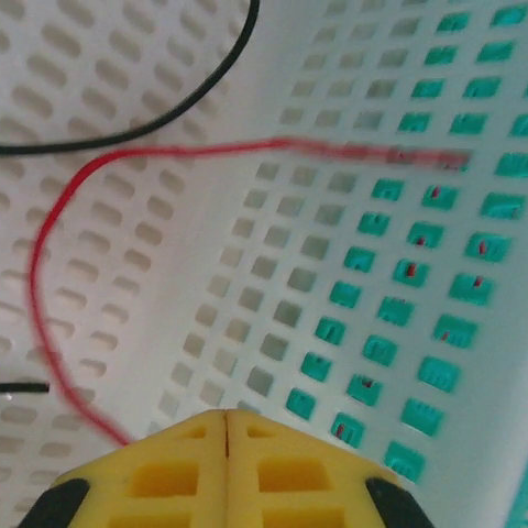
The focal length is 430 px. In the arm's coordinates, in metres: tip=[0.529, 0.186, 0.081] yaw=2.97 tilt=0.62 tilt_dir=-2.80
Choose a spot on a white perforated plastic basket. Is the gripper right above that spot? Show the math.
White perforated plastic basket: pixel (193, 274)
Going straight down, the gripper lands at: (125, 349)
Offset right in the image: about 0.022 m
Offset up in the image: about 0.024 m
Image right, in the arm's axes = (cos(yaw), sin(yaw)) = (cos(2.97), sin(2.97)) = (-0.985, 0.171)
Image up, in the arm's axes = (-sin(yaw), cos(yaw)) = (-0.171, -0.985)
Move = offset right * image right + offset up * image up = 0.022 * (-0.985, 0.171) + 0.024 * (-0.171, -0.985) = (-0.026, -0.020) m
New position = tip + move = (0.529, 0.186) + (-0.026, -0.020) = (0.503, 0.166) m
Distance to move = sqrt((-0.026)^2 + (-0.020)^2) = 0.033 m
Lined up (within 0.02 m)? 0.033 >= 0.02, so no
